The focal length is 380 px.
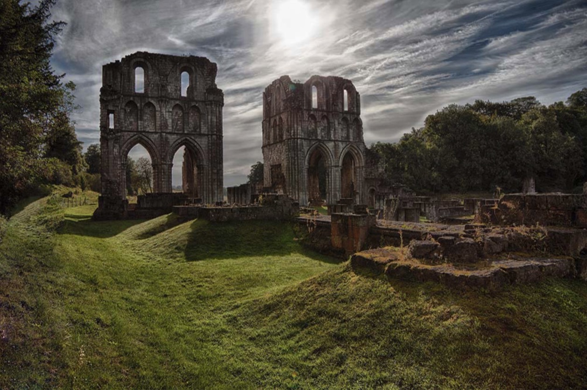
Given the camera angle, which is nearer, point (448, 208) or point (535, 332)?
point (535, 332)

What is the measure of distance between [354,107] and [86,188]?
87.3ft

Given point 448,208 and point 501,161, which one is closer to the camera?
point 448,208

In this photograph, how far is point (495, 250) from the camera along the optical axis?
5.46 meters

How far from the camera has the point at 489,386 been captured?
3225 mm

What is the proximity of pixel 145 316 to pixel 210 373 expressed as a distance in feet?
7.35

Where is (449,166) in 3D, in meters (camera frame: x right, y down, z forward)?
(16.36, -2.95, 39.38)

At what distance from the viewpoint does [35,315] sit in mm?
4855

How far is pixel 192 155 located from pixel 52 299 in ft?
75.8

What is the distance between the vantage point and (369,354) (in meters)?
3.98

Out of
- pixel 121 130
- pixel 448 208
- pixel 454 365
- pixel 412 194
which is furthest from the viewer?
pixel 412 194

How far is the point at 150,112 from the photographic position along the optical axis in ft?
84.1

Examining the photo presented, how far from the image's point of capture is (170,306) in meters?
6.71

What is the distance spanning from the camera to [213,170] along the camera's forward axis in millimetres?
26500

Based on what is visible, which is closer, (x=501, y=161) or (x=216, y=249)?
(x=216, y=249)

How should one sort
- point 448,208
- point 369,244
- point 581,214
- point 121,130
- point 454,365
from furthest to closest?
point 121,130 → point 448,208 → point 369,244 → point 581,214 → point 454,365

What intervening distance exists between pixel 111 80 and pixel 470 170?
34.0 meters

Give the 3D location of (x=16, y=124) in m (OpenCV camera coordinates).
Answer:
(-7.27, -1.85, 9.89)

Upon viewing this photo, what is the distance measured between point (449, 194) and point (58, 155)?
36766 mm

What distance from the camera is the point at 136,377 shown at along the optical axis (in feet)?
14.2

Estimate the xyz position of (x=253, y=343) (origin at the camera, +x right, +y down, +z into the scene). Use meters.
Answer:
(-0.53, 1.95, 4.94)

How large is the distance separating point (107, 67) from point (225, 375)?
25573mm

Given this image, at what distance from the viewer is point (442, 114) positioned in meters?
42.2
